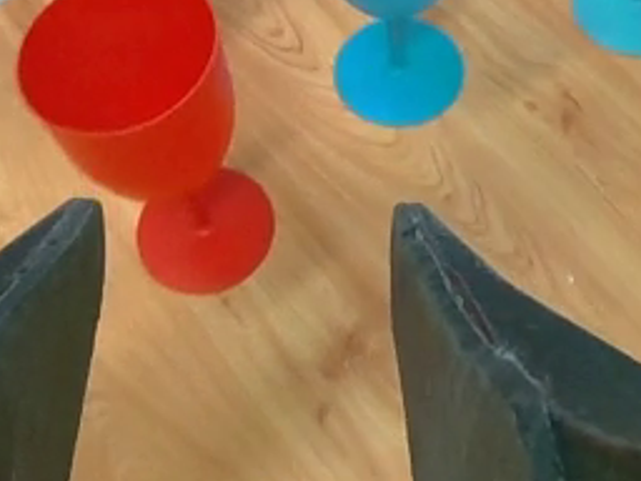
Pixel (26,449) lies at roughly 10.7 centimeters from the camera.
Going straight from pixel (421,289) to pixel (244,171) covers 43.2 centimeters.
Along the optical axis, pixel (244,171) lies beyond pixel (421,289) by 42.7 centimeters.
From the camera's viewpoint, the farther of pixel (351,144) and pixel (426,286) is pixel (351,144).
